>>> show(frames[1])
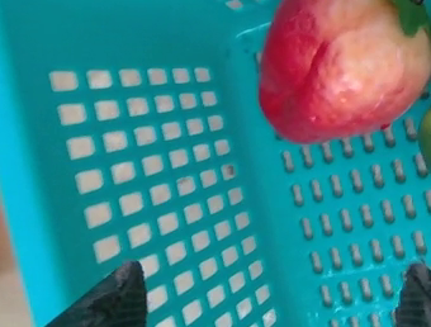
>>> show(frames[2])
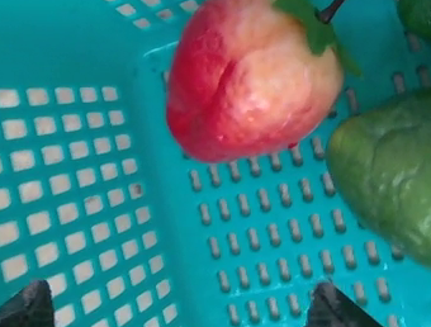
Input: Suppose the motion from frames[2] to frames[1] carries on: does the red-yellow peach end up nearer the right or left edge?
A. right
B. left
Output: A.
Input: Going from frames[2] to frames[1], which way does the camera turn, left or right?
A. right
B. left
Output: B.
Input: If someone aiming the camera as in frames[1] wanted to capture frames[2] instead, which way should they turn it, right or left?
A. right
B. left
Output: A.
